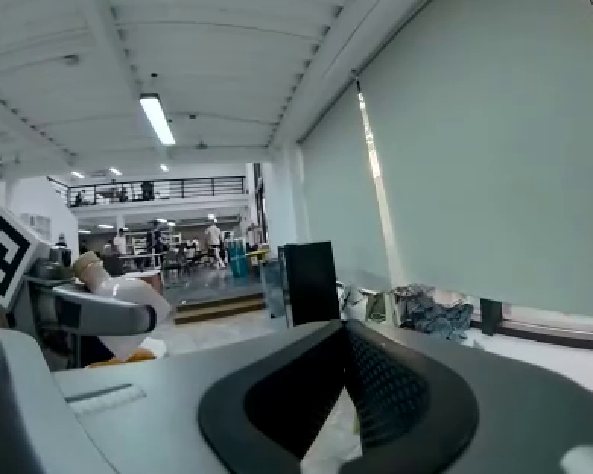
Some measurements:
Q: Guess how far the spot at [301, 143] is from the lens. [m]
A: From where the picture was taken, the spot at [301, 143] is about 3.38 m away.
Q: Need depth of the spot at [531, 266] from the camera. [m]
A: The estimated depth of the spot at [531, 266] from the camera is 0.72 m.
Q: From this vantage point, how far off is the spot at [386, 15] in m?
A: From the lens, the spot at [386, 15] is about 1.11 m away.
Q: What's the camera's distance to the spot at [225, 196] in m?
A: Judging by eye, the spot at [225, 196] is 6.49 m from the camera.
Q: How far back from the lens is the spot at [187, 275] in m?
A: The estimated depth of the spot at [187, 275] from the camera is 6.11 m.
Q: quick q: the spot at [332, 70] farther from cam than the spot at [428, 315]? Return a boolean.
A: true
